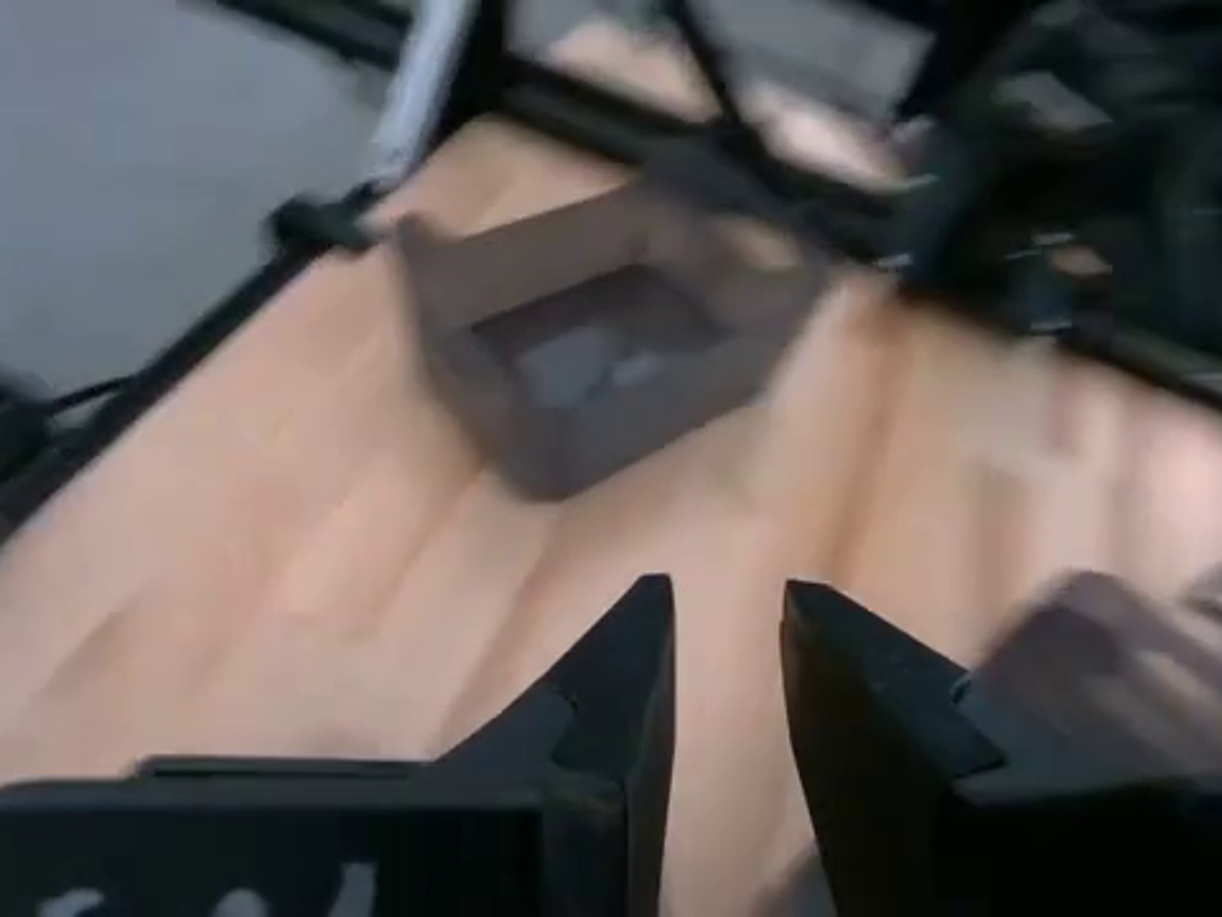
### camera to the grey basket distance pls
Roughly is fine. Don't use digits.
Forty-seven centimetres

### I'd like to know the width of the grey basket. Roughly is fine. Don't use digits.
Nineteen centimetres

